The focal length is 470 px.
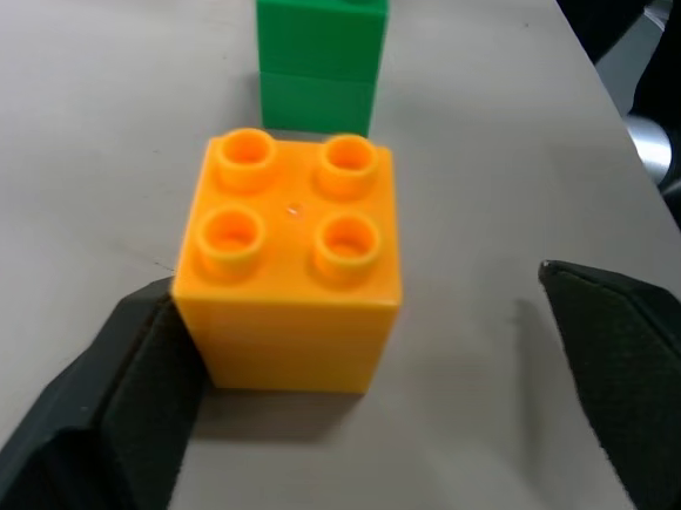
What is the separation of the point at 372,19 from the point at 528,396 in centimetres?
8.6

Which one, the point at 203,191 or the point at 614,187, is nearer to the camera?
the point at 203,191

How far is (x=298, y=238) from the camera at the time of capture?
68 mm

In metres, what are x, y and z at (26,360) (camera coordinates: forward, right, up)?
(0.082, -0.056, -0.019)

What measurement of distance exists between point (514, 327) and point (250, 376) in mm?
55

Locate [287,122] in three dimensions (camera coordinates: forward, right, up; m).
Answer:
(0.126, -0.014, 0.036)

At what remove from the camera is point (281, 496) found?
74 millimetres

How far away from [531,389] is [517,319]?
15 millimetres

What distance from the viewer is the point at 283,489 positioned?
75 mm

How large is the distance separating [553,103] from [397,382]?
10.8 centimetres

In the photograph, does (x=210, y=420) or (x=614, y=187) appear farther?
(x=614, y=187)

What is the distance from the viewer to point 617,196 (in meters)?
0.123

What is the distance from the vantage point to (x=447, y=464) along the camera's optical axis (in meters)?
0.079

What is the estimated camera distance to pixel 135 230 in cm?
10.1

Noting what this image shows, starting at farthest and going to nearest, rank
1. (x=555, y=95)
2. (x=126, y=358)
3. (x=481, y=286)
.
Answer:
(x=555, y=95) > (x=481, y=286) > (x=126, y=358)

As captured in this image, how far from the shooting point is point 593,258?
0.109 meters

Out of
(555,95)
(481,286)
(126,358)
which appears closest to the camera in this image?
(126,358)

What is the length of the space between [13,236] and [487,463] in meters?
0.105

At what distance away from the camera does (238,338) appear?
0.069m

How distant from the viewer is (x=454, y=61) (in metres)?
0.152

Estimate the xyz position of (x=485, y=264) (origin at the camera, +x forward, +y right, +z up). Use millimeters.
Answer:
(105, 33, -2)

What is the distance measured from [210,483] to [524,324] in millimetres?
68
